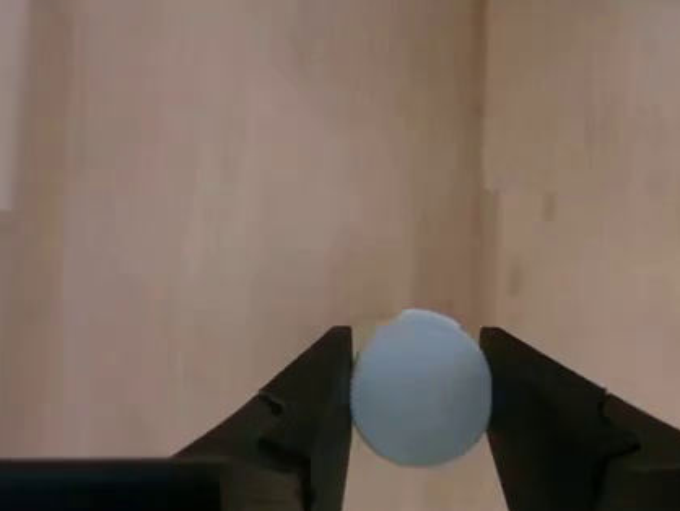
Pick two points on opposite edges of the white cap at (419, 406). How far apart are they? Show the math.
Actual size ≈ 2.6 cm
Edges: (419, 310), (419, 466)
Size in the image = 466 - 310 = 156 px
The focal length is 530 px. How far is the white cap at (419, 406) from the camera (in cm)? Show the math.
Depth = focal length · actual size / size in the image = 530 · 2.6 / 156 = 8.8 cm
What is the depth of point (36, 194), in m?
0.15
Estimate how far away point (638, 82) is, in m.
0.17
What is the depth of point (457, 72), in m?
0.17
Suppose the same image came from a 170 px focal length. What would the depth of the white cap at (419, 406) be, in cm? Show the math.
Depth = focal length · actual size / size in the image = 170 · 2.6 / 156 = 2.8 cm
